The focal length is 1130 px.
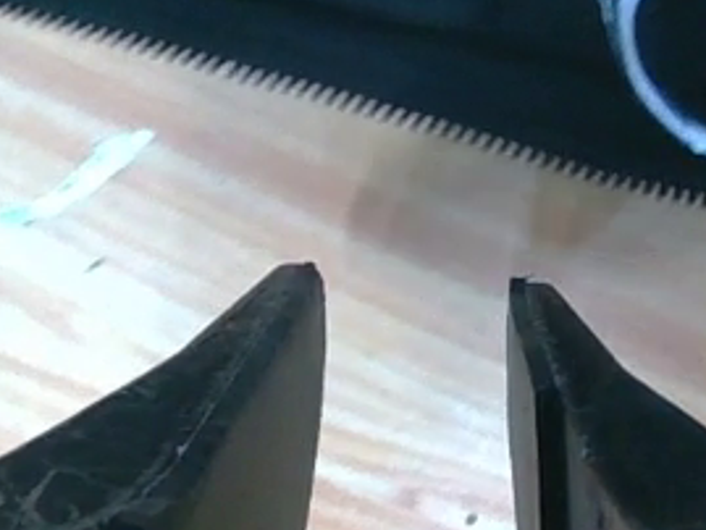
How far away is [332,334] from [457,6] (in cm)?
6.7

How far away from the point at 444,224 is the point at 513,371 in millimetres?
37

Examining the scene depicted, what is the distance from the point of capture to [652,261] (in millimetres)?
151

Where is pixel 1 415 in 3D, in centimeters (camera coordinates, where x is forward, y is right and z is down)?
(20.8, -6.1, 2.6)

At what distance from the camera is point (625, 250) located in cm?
15.1

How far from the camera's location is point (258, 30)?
0.13 m

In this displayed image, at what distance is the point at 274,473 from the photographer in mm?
120

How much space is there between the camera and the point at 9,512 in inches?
3.01

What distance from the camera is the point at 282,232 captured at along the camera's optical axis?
0.543 feet

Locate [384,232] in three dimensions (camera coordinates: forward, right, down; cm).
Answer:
(16.0, 0.5, -0.5)

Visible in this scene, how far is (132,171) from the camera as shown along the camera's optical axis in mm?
166

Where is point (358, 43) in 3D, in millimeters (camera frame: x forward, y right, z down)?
(126, 1, -25)

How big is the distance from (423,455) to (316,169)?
0.180 feet

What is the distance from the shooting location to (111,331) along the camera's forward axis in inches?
7.38

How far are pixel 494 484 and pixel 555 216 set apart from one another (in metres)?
0.05

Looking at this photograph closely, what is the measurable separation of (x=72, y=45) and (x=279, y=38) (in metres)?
0.04

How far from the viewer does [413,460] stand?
18.7 centimetres

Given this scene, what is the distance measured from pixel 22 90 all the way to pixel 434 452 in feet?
0.28
